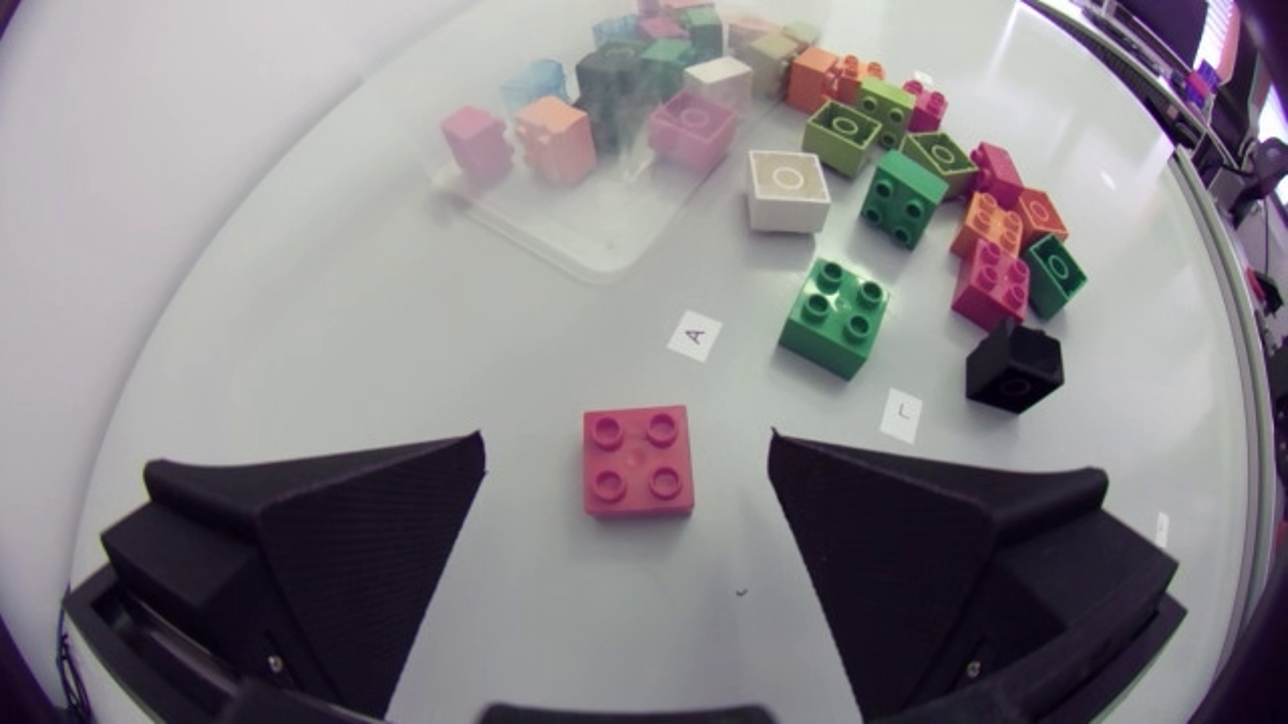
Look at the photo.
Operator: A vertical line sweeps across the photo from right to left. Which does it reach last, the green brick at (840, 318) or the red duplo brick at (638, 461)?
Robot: The red duplo brick
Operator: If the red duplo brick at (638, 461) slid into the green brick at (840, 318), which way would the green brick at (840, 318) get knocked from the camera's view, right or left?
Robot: Right
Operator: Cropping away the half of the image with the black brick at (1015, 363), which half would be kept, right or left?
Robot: Left
